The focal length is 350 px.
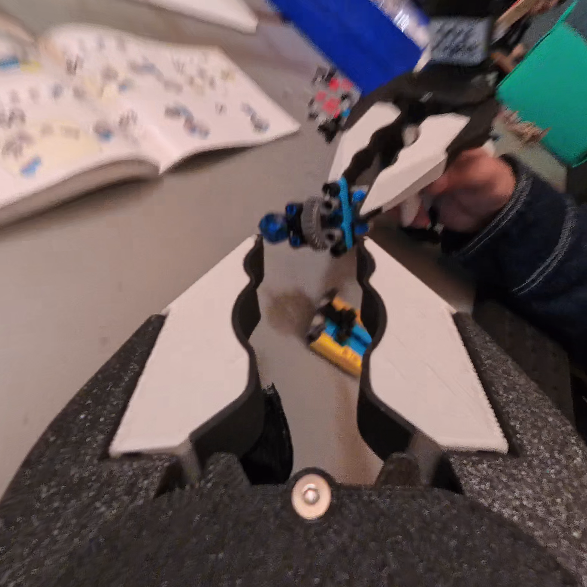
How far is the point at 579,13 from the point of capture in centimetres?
424.2

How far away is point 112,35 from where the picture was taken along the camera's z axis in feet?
0.890

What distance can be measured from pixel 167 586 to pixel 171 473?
0.058 ft

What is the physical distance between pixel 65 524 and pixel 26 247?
0.162 m

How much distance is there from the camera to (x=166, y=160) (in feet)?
0.777

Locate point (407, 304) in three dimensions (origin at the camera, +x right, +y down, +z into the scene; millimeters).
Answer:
(32, 2, 94)

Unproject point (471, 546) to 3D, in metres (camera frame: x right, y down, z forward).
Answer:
(0.024, 0.034, 0.047)

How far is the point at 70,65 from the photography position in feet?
0.789

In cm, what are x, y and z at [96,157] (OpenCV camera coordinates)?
(-10.6, -7.6, 19.1)

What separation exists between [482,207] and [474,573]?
0.297m

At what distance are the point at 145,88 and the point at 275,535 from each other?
0.972ft

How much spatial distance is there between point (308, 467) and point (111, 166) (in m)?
0.199

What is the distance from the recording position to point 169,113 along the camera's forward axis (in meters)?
0.254

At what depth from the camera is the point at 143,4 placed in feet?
1.124

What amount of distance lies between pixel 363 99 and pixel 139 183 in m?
0.166

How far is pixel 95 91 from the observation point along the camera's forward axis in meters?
0.239

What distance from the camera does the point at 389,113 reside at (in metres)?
0.223

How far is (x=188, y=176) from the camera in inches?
9.86
